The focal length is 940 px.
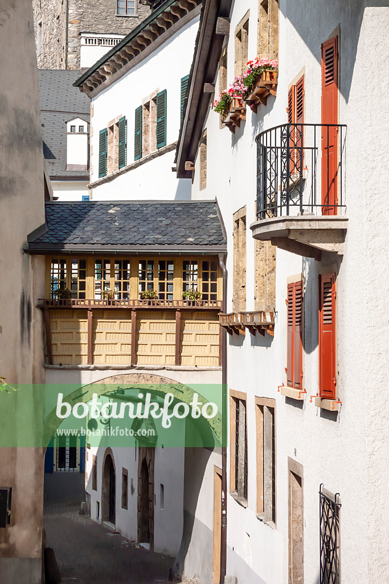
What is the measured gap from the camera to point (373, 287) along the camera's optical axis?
9.07 meters

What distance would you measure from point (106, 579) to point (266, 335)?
1250 cm

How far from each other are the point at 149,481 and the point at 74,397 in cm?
998

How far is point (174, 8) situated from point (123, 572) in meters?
15.8

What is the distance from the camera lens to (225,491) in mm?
17891

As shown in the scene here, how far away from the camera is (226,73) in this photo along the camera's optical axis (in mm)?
19516

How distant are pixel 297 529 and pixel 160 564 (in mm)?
14324

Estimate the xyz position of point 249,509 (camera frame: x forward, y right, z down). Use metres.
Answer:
(15.56, 0.92, 3.60)

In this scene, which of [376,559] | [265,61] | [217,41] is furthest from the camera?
[217,41]

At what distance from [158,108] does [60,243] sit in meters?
10.8

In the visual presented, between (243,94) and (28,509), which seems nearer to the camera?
(243,94)

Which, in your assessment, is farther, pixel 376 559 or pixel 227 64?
pixel 227 64

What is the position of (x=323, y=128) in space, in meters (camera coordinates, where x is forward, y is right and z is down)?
(10.56, 1.45, -1.84)

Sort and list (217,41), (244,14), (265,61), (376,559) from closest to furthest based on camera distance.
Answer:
1. (376,559)
2. (265,61)
3. (244,14)
4. (217,41)

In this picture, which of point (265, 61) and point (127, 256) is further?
point (127, 256)

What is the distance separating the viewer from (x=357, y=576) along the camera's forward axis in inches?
362

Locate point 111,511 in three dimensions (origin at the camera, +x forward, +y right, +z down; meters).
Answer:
(35.12, -3.09, 8.20)

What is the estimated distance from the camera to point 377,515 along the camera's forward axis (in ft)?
29.5

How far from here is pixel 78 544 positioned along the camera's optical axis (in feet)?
98.3

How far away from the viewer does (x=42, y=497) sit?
1962cm

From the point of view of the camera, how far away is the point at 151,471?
1110 inches

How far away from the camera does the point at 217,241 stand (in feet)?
62.6

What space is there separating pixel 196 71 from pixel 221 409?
7.62m
